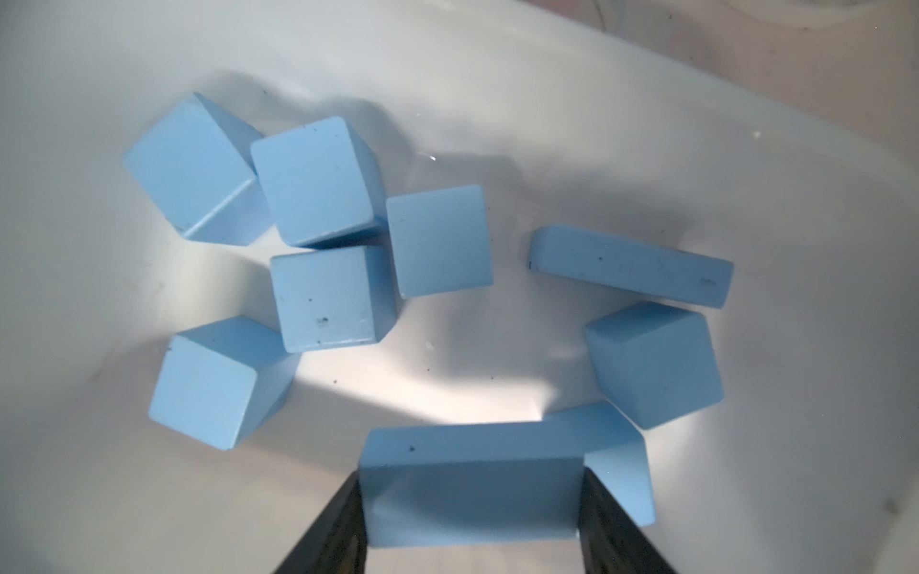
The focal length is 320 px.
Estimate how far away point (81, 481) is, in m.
0.10
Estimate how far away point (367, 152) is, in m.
0.11
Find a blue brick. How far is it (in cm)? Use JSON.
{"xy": [317, 168], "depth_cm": 9.7}
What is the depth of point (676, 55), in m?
0.13
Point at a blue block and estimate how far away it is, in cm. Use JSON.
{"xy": [189, 160], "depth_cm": 9.6}
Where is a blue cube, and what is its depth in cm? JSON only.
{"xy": [228, 369], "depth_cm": 10.5}
